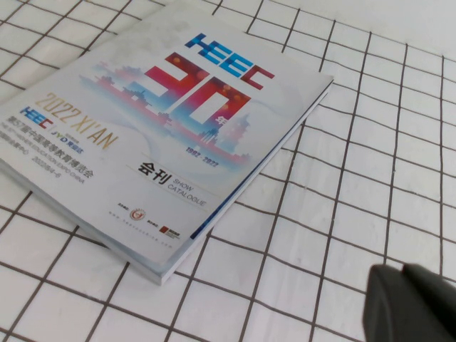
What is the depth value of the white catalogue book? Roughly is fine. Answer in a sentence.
In this image, the depth of the white catalogue book is roughly 38cm.
